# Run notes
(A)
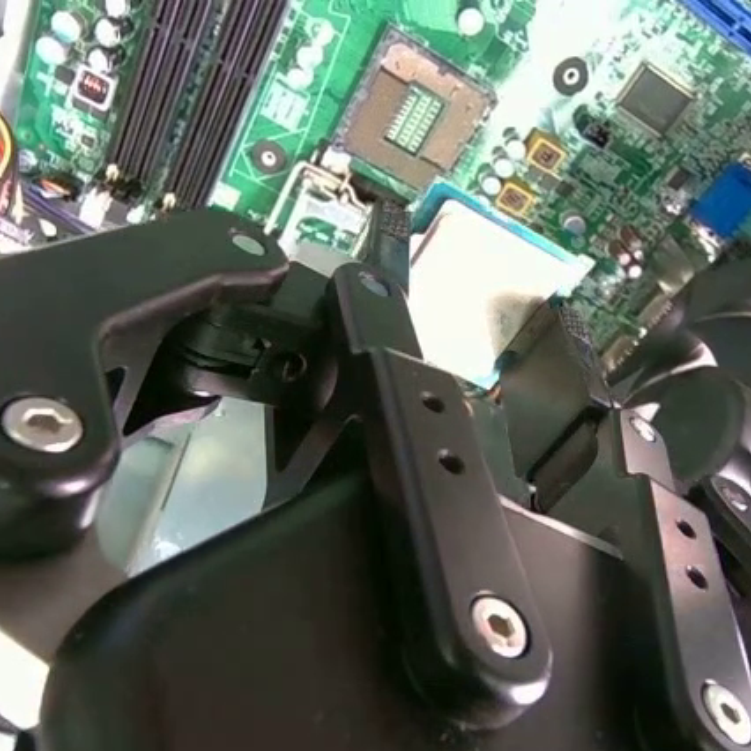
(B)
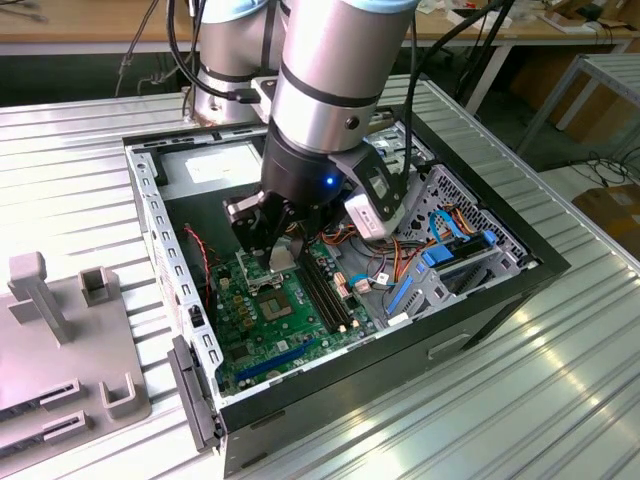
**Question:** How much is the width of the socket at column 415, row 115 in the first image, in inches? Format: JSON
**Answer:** {"value_in": 1.6}

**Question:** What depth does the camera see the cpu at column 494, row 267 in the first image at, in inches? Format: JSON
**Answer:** {"value_in": 5.9}

